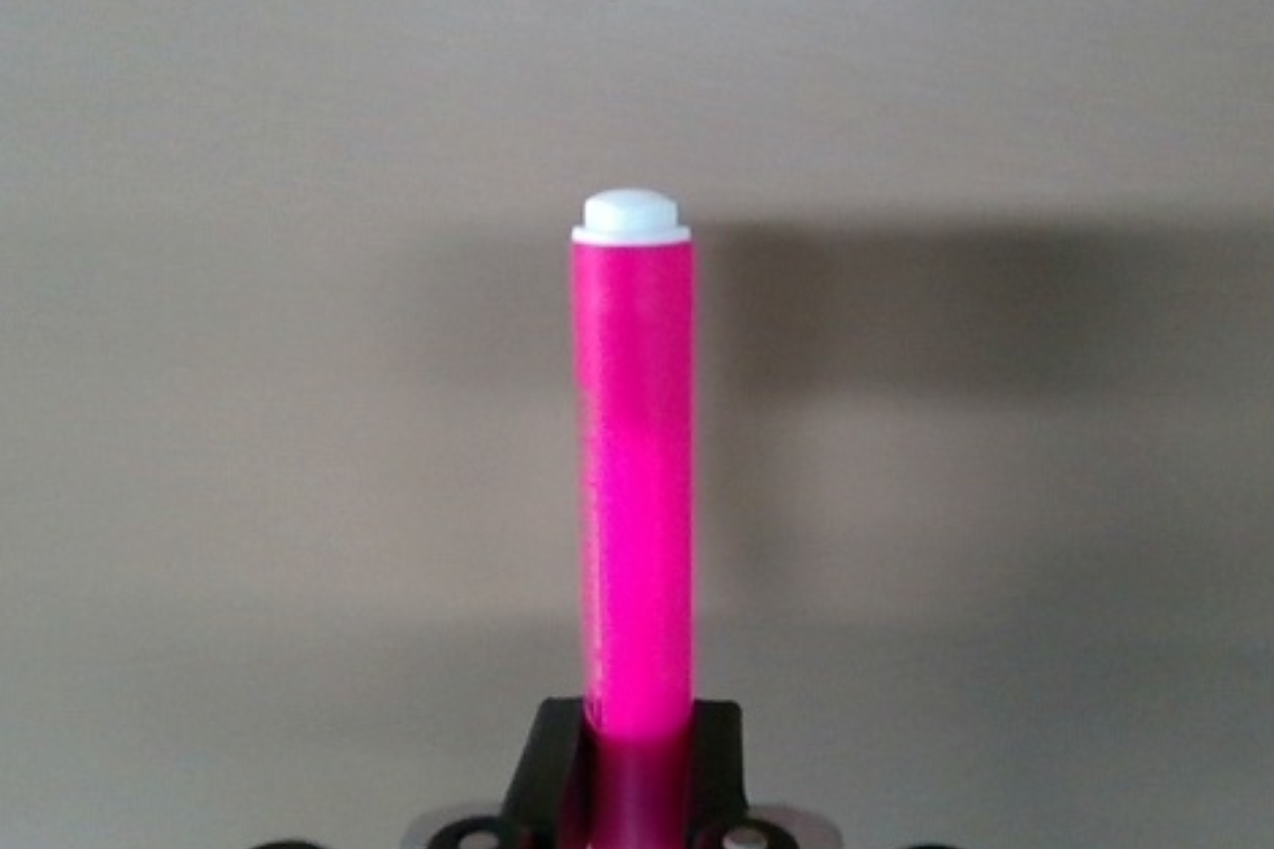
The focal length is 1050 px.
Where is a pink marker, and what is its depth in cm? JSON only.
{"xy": [630, 245], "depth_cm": 12.0}
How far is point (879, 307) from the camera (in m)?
0.166
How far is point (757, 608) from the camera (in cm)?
18.5
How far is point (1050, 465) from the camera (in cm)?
17.0
